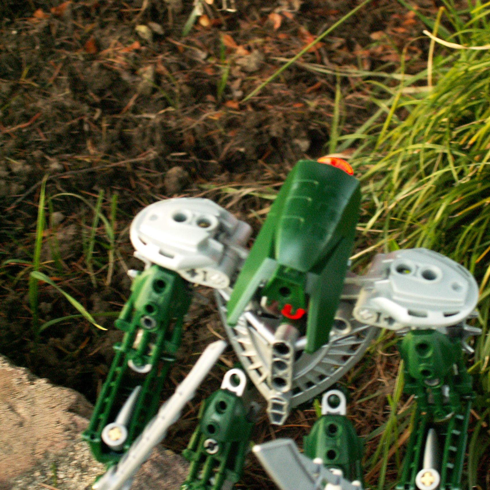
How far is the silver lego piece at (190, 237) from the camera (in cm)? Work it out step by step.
Edges: (136, 214), (243, 260)
Real size ≈ 3.5 cm
Size in the image = sqrt((243 - 136)^2 + (260 - 214)^2) = 116 px
Focal length ≈ 1080 px
Distance = focal length * real size / size in the image = 1080 * 3.5 / 116 = 32.6 cm
